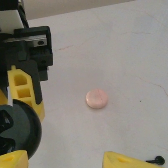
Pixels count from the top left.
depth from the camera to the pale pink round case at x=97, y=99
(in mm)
Around 370mm
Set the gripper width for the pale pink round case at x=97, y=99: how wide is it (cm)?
Around 5.0cm
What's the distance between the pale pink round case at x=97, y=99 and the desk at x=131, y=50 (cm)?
Around 21.4cm
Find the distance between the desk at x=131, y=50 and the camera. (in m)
Around 0.473m
